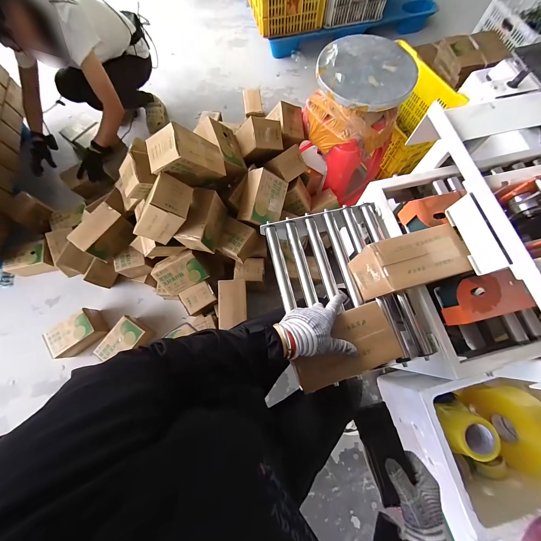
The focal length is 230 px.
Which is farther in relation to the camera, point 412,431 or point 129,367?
point 412,431

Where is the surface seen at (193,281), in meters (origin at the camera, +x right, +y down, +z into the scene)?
(-0.297, 0.041, 0.903)

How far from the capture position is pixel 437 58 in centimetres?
122.1

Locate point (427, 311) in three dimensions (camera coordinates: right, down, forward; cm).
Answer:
(36.9, 9.6, 54.9)

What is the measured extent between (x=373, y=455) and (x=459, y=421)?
1.853 feet

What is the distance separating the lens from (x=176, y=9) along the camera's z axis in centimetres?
160.5

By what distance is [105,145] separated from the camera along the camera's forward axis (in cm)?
106.3

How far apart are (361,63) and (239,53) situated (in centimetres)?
122.5

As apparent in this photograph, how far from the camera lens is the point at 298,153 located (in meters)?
0.886

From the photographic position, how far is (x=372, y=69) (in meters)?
0.728

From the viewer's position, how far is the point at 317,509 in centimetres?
87.3

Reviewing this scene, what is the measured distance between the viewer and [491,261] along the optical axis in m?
0.407

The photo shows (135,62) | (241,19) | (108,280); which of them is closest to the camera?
(108,280)

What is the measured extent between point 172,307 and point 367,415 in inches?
35.84

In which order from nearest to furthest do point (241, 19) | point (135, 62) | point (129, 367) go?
point (129, 367) < point (135, 62) < point (241, 19)

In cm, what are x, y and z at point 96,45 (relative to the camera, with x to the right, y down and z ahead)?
(-67.9, -87.7, 90.9)

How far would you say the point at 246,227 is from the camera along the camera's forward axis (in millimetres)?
854

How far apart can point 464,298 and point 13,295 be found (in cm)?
166.3

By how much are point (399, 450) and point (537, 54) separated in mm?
1687

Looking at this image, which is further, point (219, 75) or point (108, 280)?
point (219, 75)

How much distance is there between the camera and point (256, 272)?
0.940m

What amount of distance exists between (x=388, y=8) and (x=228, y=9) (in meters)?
1.210
